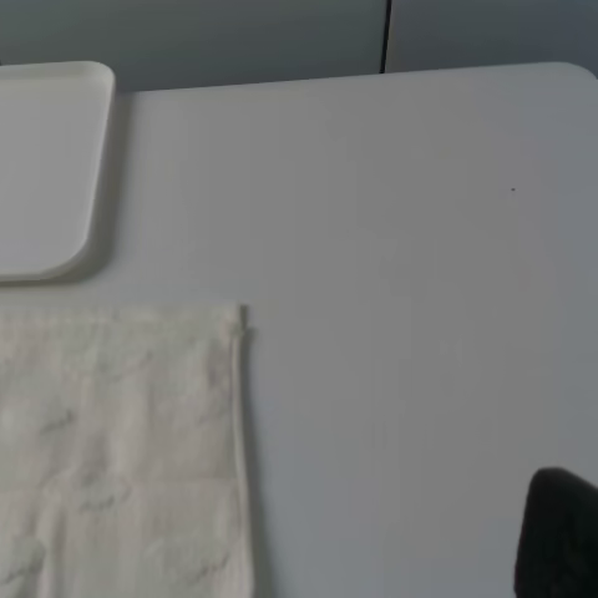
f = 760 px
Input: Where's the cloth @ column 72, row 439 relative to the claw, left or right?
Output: left
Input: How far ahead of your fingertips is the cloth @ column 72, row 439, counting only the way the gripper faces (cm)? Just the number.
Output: 26.0
